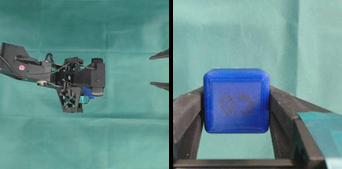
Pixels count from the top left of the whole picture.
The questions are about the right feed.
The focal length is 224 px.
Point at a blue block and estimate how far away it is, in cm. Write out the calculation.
Pixel: (236, 100)
Edges: (203, 101), (269, 101)
Size in pixels = 269 - 203 = 66 px
True size ≈ 4.0 cm
Depth = focal length × true size / size in pixels = 224 × 4.0 / 66 = 13.6 cm
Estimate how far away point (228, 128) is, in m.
0.136
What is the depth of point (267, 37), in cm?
25.8
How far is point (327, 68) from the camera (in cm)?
26.2
